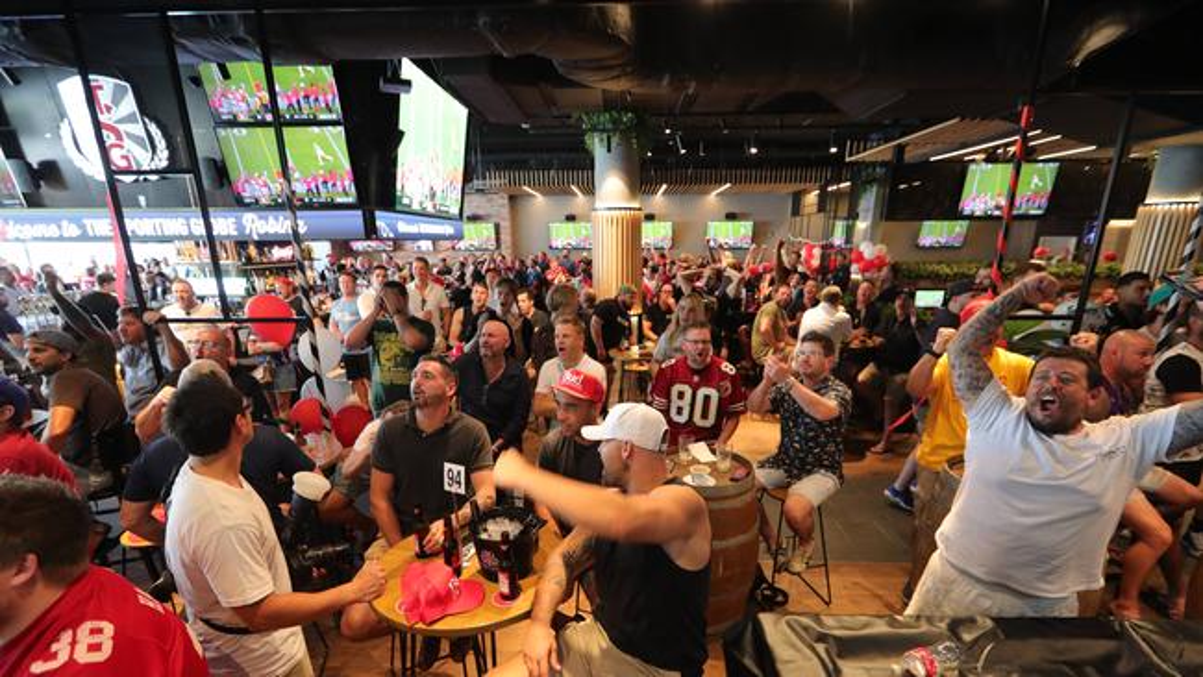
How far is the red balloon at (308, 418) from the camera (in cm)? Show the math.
Endpoints: (288, 416), (328, 416)
Real size ≈ 29.1 cm
Size in pixels = 328 − 288 = 40 px
Focal length ≈ 480 px
Depth = focal length × real size ÷ size in pixels = 480 × 29.1 ÷ 40 = 349.2 cm
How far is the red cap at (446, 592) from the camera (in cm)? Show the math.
Endpoints: (399, 592), (485, 592)
Real size ≈ 35.7 cm
Size in pixels = 485 − 399 = 86 px
Depth = focal length × real size ÷ size in pixels = 480 × 35.7 ÷ 86 = 199.3 cm
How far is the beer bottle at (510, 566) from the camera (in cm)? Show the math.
Endpoints: (505, 531), (510, 601)
Real size ≈ 28.9 cm
Size in pixels = √((510 − 505)² + (601 − 531)²) = 70 px
Depth = focal length × real size ÷ size in pixels = 480 × 28.9 ÷ 70 = 198.2 cm
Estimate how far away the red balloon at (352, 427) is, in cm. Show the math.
Endpoints: (365, 407), (339, 442)
Real size ≈ 32.4 cm
Size in pixels = √((365 − 339)² + (442 − 407)²) = 44 px
Depth = focal length × real size ÷ size in pixels = 480 × 32.4 ÷ 44 = 353.5 cm
